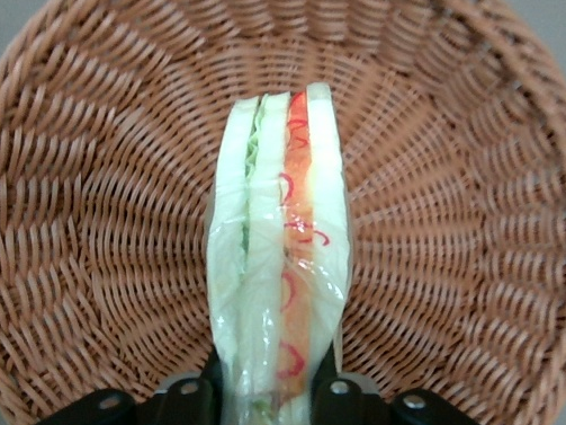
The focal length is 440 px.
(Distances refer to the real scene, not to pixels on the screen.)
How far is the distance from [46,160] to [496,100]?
0.708ft

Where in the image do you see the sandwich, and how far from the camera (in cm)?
[279,288], 13.6 cm

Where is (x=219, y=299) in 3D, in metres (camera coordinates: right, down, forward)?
(-0.020, 0.027, 0.138)

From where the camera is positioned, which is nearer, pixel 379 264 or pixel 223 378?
pixel 223 378

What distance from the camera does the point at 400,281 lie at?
22.9 centimetres

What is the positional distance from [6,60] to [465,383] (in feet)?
0.855

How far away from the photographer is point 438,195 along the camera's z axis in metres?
0.223

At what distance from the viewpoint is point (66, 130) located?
21.9 centimetres

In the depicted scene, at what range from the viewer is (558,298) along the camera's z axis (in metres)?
0.188

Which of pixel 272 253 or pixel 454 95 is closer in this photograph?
pixel 272 253

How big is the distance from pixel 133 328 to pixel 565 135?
0.756 ft

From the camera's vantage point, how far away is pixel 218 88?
22.7cm

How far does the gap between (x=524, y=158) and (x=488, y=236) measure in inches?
1.80

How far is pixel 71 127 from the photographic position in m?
0.221

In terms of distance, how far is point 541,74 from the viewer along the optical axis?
17.6 centimetres

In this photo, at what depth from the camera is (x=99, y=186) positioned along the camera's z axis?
0.776ft

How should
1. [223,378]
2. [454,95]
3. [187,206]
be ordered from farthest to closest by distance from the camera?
[187,206]
[454,95]
[223,378]

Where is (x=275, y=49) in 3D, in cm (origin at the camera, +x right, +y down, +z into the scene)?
(-0.4, -8.4, 22.5)
